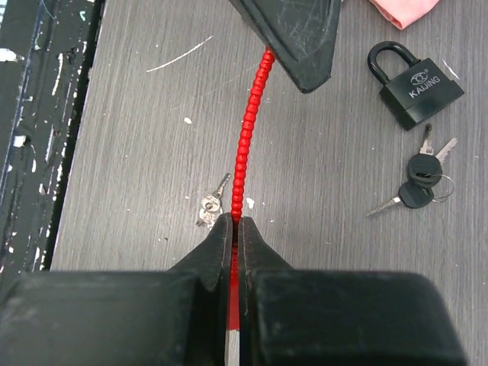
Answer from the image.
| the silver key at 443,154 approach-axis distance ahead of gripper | 4.9 inches |
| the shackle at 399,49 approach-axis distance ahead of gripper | 8.2 inches |
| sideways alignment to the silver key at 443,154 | right by 7.8 inches |
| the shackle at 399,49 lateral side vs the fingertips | right |
